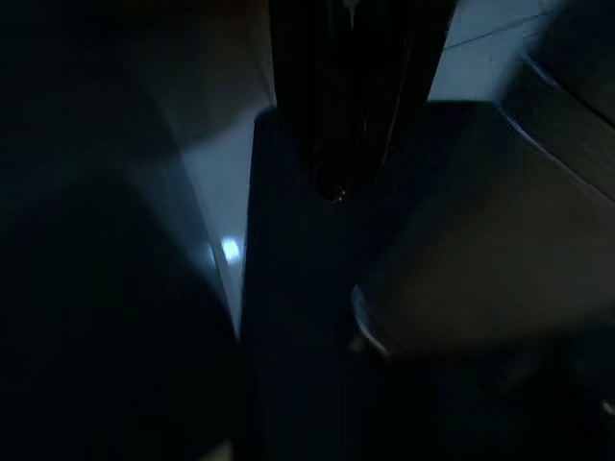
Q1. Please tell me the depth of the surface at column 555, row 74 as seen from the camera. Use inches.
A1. 3.7 inches

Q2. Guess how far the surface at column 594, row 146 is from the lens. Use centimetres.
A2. 9.5 centimetres

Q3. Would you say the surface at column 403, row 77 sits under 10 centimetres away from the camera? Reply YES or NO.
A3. YES

